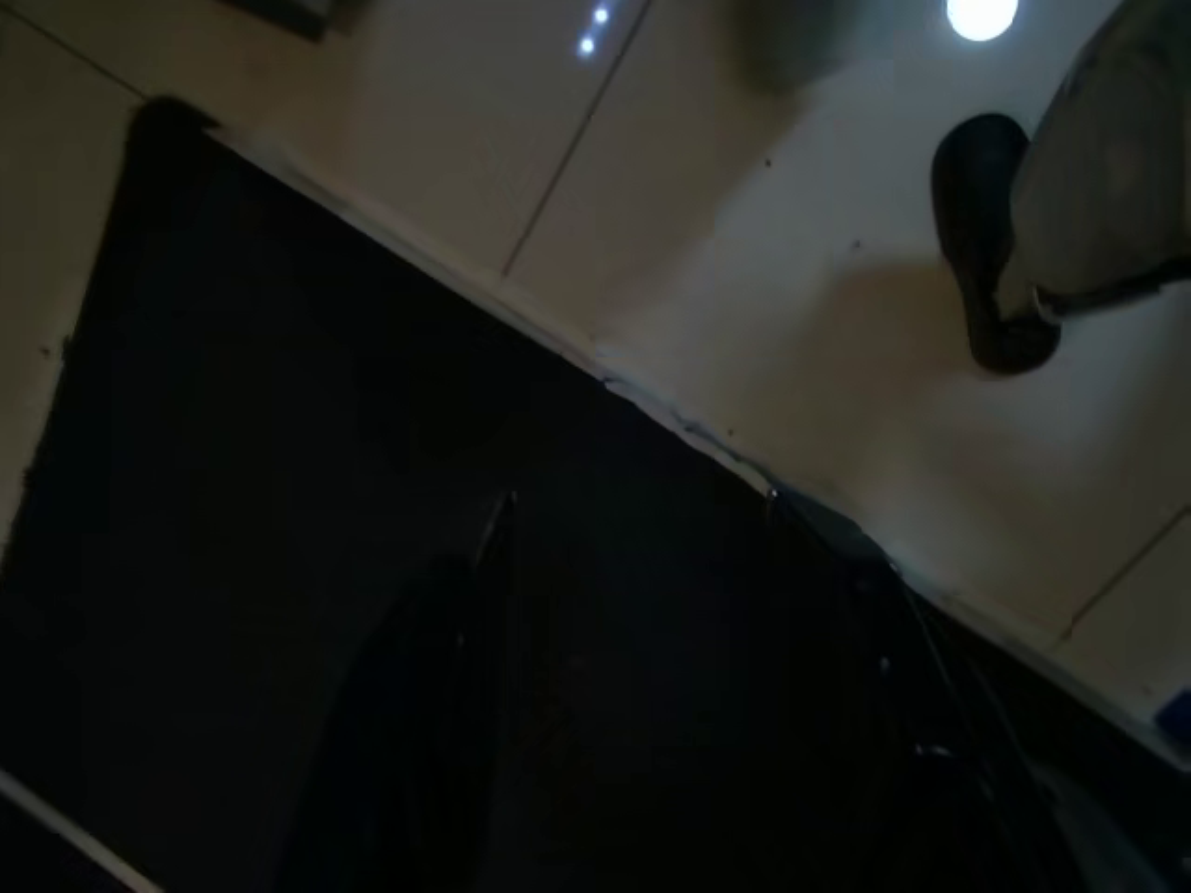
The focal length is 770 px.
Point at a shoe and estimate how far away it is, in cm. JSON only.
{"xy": [987, 244], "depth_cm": 55.0}
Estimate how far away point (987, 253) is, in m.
0.552
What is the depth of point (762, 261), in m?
0.595
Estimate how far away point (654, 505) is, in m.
0.653
